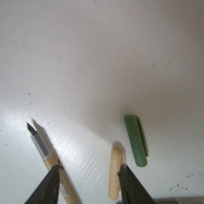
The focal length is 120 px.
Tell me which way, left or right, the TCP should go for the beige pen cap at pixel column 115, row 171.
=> right
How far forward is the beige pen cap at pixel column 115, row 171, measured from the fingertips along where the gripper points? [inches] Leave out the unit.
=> 1.2
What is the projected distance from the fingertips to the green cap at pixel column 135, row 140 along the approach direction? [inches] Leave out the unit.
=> 1.5
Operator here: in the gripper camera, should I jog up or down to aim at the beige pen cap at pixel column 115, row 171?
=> down
